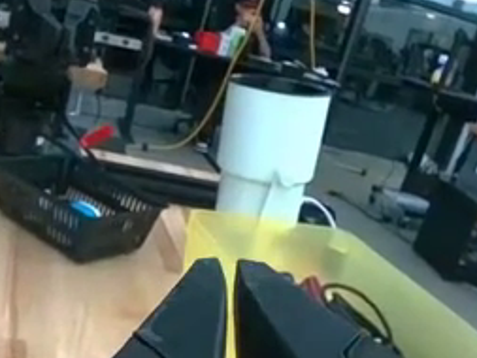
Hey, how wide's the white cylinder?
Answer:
9.9 centimeters
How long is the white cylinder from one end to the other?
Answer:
15.0 centimeters
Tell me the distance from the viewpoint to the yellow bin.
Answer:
48.2 centimeters
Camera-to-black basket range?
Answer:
57.9 centimeters
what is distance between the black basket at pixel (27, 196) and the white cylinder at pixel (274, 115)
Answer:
24.7 centimeters
